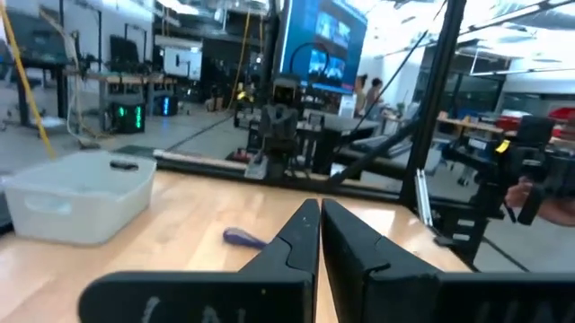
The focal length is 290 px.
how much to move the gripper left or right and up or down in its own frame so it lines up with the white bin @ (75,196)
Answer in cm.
You'd move 29.4 cm left and 11.4 cm down.
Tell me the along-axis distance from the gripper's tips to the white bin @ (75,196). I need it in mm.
Approximately 245 mm.
